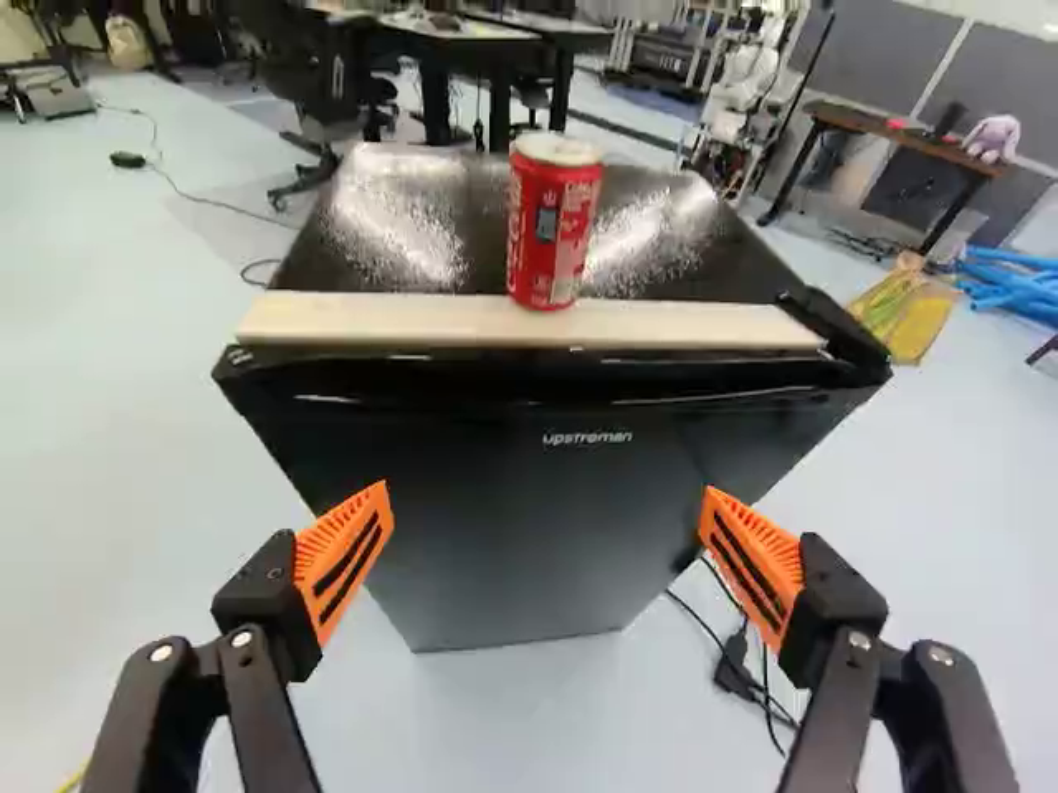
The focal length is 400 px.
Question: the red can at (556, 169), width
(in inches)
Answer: 2 in.

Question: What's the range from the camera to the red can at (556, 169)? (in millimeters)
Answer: 230 mm.

